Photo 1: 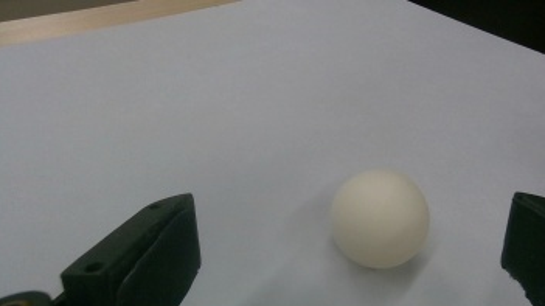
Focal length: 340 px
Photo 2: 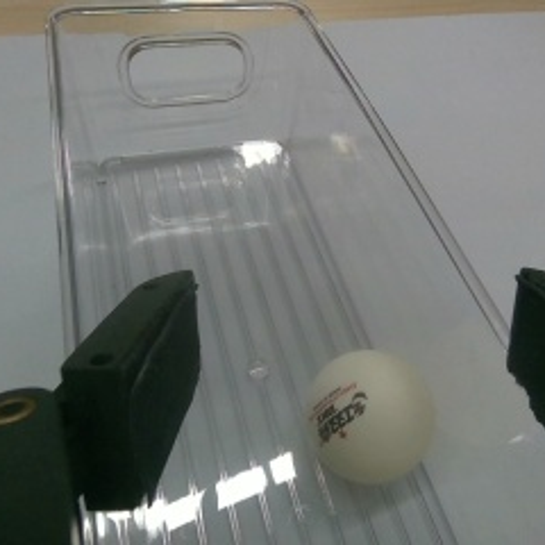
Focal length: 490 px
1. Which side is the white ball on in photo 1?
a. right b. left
a
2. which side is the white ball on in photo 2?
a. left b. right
b
